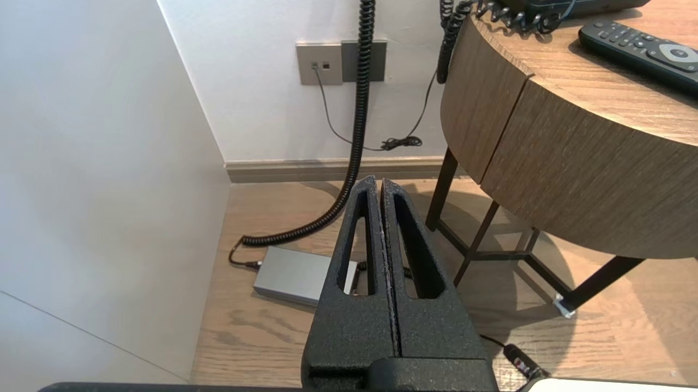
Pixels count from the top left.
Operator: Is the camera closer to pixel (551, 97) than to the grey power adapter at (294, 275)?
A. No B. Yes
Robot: B. Yes
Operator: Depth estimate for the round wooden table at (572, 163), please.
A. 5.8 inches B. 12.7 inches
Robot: B. 12.7 inches
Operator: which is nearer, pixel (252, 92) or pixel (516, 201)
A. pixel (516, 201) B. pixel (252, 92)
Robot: A. pixel (516, 201)
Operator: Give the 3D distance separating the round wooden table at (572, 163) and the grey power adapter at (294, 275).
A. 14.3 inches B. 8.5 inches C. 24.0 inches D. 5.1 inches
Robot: C. 24.0 inches
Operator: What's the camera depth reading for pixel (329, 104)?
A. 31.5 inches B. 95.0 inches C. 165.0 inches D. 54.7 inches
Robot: A. 31.5 inches
